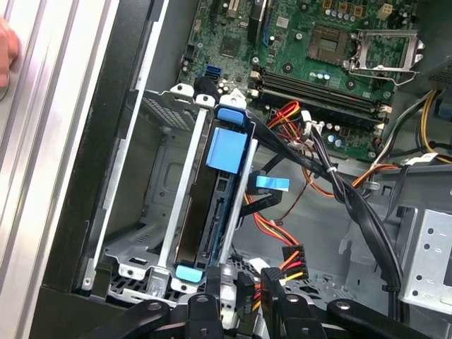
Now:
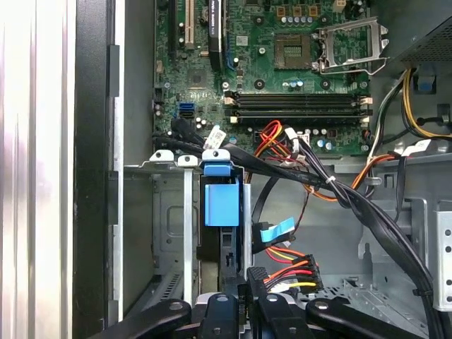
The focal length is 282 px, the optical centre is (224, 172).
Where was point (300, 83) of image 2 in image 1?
[327, 77]
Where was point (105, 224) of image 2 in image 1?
[114, 135]
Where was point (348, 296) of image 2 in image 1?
[318, 289]
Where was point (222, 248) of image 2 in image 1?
[215, 191]
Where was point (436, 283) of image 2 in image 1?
[406, 276]
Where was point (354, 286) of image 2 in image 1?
[326, 281]
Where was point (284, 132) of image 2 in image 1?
[300, 113]
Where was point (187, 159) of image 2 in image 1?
[205, 99]
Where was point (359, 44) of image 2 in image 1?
[394, 55]
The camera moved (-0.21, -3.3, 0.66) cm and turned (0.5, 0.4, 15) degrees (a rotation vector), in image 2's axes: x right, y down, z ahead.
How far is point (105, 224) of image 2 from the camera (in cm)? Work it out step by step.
Match in image 1: (114, 135)
Lens distortion: small
Corrected for the turn = (114, 135) rotated by (-0.5, -0.4, -15) degrees = (106, 167)
Shift in y = 167 − 224 = -57 px
Pixels from centre = 167 − 172 = -5 px
Depth = (focal length × move down − pixels from centre × move ahead) ÷ shift = (282 × (-3.3) − (-5) × 0.66) ÷ (-57) = (-930.6 − (-3.3)) ÷ (-57) = -927.3 ÷ (-57) = 16.3 cm
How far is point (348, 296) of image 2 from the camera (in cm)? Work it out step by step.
Match in image 1: (318, 289)
Lens distortion: small
Corrected for the turn = (318, 289) rotated by (-0.5, -0.4, -15) degrees = (344, 263)
Shift in y = 263 − 296 = -33 px
Pixels from centre = 263 − 172 = 91 px
Depth = (focal length × move down − pixels from centre × move ahead) ÷ shift = (282 × (-3.3) − 91 × 0.66) ÷ (-33) = (-930.6 − 60.06) ÷ (-33) = -990.66 ÷ (-33) = 30.0 cm
